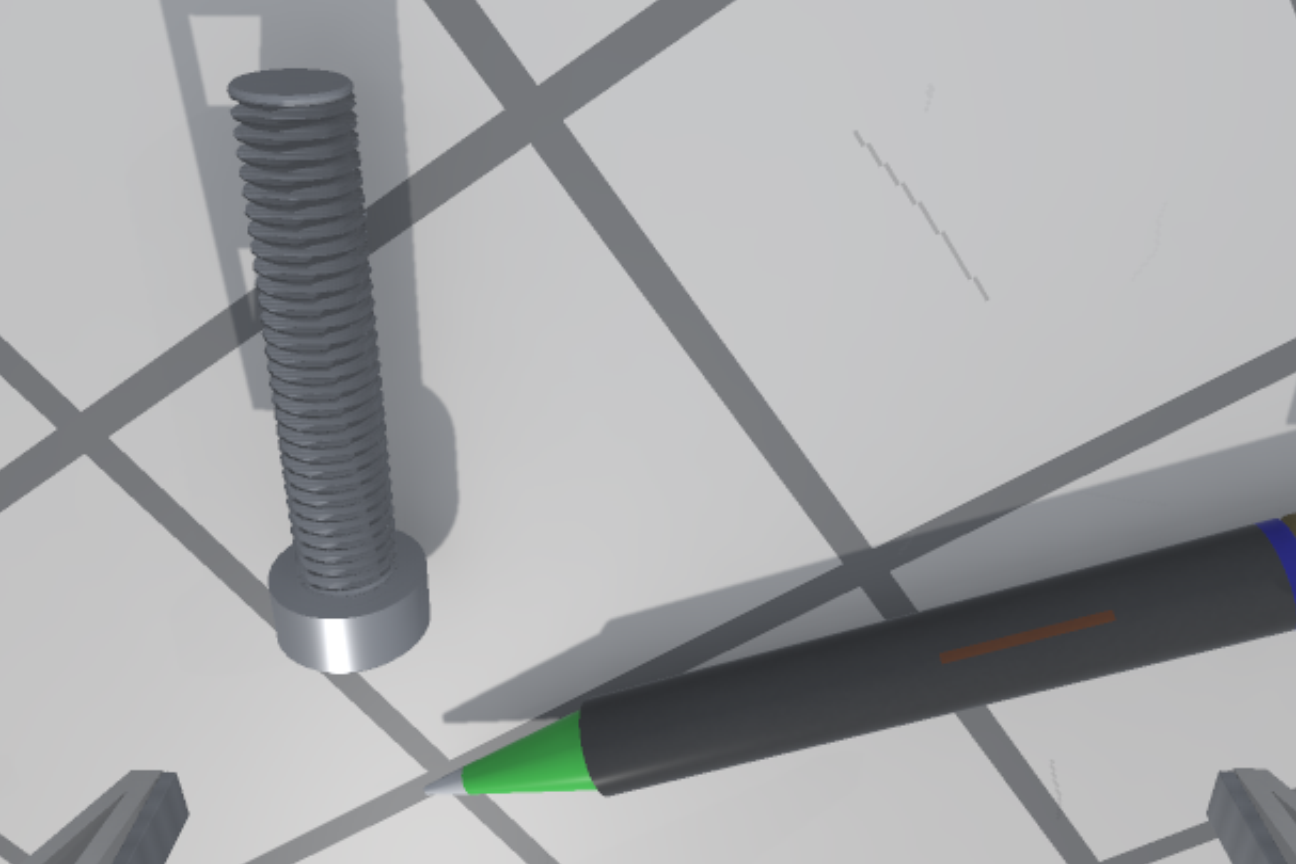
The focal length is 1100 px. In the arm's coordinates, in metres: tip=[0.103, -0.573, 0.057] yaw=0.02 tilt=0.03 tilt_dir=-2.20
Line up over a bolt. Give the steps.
Bolt: at (325, 378)
Where the gripper would land: (694, 617)
Error right in the image ~ -0.032 m
Error up in the image ~ 0.037 m
Image right, in the arm's axes = (cos(yaw), sin(yaw)) = (cos(0.02), sin(0.02)) = (1.000, 0.020)
Image up, in the arm's axes = (-sin(yaw), cos(yaw)) = (-0.020, 1.000)
Move = error right * image right + error up * image up = -0.032 * (1.000, 0.020) + 0.037 * (-0.020, 1.000) = (-0.033, 0.036) m
New position = tip + move = (0.103, -0.573) + (-0.033, 0.036) = (0.070, -0.537) m
Distance to move = sqrt((-0.033)**2 + 0.036**2) = 0.049 m
Lined up already (within 0.02 m)? 0.049 >= 0.02, so no
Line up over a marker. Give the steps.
Marker: at (940, 660)
Where the gripper would land: (694, 617)
Error right in the image ~ 0.025 m
Error up in the image ~ 0.002 m
Image right, in the arm's axes = (cos(yaw), sin(yaw)) = (cos(0.02), sin(0.02)) = (1.000, 0.020)
Image up, in the arm's axes = (-sin(yaw), cos(yaw)) = (-0.020, 1.000)
Move = error right * image right + error up * image up = 0.025 * (1.000, 0.020) + 0.002 * (-0.020, 1.000) = (0.025, 0.003) m
New position = tip + move = (0.103, -0.573) + (0.025, 0.003) = (0.128, -0.570) m
Distance to move = sqrt(0.025**2 + 0.003**2) = 0.025 m
Lined up already (within 0.02 m)? 0.025 >= 0.02, so no
